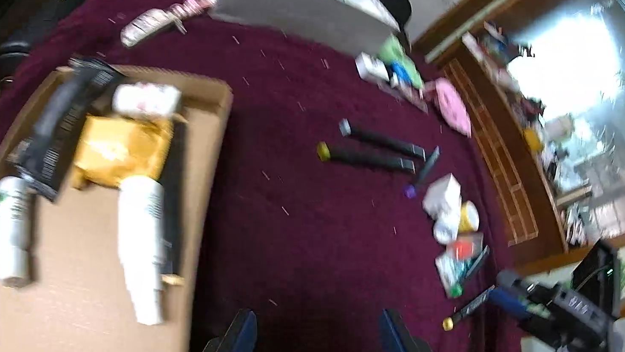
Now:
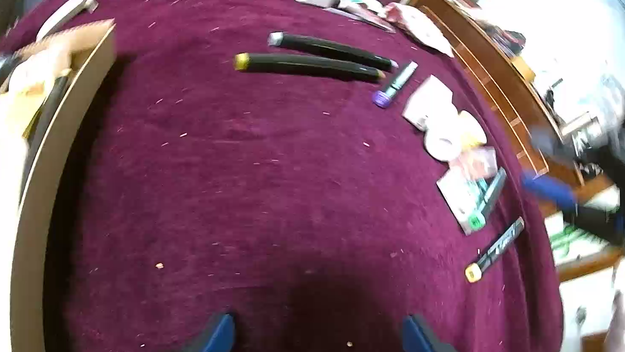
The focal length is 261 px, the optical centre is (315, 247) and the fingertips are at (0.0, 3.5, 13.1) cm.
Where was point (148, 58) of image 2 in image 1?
[251, 125]
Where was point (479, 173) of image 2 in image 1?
[467, 253]
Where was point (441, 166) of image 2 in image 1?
[440, 248]
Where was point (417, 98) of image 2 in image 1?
[435, 190]
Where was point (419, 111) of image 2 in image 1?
[434, 202]
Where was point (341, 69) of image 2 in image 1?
[387, 164]
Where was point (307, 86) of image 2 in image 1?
[363, 178]
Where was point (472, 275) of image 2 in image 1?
[447, 325]
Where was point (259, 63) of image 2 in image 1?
[334, 156]
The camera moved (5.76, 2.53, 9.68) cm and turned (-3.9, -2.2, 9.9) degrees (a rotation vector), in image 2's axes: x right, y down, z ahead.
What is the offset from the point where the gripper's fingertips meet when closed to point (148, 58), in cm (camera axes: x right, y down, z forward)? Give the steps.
Same point in image 1: (251, 125)
Lens distortion: too large to triangulate
Estimated depth: about 13.7 cm
Right of the camera: about -13.6 cm
Down from the camera: about -15.5 cm
From the fingertips = (right, down, depth) - fingertips = (-13.6, -15.5, 13.7) - (0.0, 3.5, 13.1) = (-13.6, -19.0, 0.6) cm
Between the fingers? no
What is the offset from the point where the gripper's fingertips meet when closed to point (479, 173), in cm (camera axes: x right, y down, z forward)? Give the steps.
Same point in image 1: (467, 253)
Lens distortion: too large to triangulate
Estimated depth: about 21.0 cm
Right of the camera: about 16.0 cm
Down from the camera: about -7.3 cm
From the fingertips = (right, down, depth) - fingertips = (16.0, -7.3, 21.0) - (0.0, 3.5, 13.1) = (16.0, -10.8, 7.9) cm
Between the fingers? no
